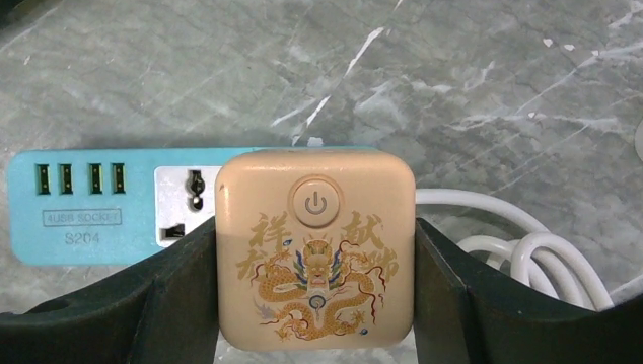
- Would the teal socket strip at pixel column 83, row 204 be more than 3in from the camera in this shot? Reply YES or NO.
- YES
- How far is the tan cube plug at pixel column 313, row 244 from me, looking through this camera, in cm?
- I'd say 12.2cm.
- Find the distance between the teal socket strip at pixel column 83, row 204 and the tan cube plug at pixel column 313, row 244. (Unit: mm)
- ~116mm
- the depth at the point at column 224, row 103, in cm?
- The camera is 21.1cm from the point at column 224, row 103.
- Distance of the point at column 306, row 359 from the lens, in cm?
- It's roughly 22.1cm from the lens.
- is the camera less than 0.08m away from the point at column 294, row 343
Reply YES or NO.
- NO
